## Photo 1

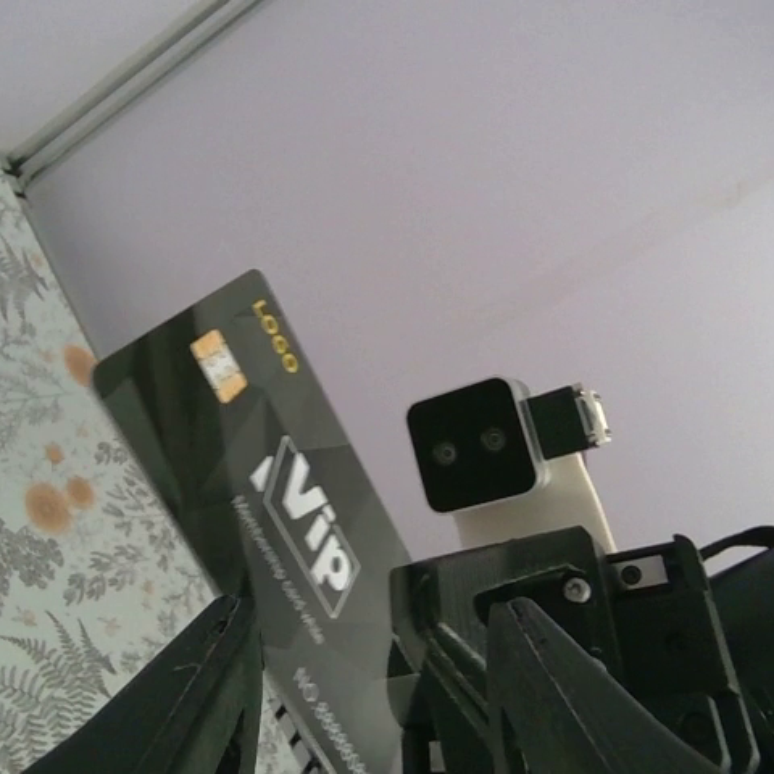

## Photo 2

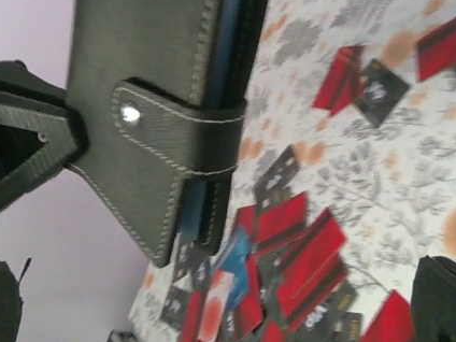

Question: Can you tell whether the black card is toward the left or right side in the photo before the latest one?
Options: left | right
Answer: left

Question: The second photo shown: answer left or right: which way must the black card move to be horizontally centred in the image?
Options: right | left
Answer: left

